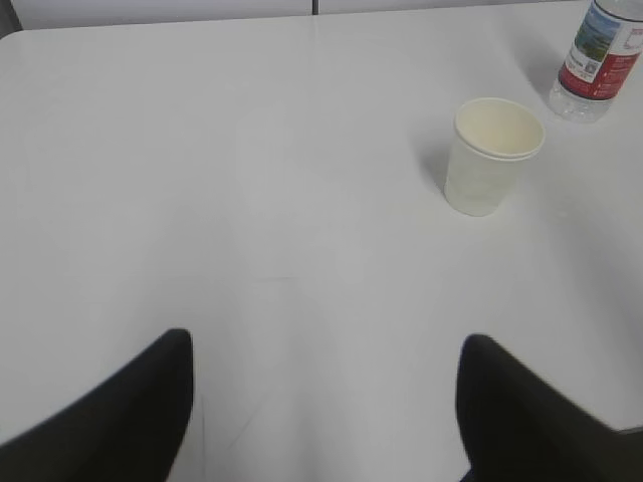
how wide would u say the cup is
0.060 m

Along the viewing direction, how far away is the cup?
0.433 m

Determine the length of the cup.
0.102 m

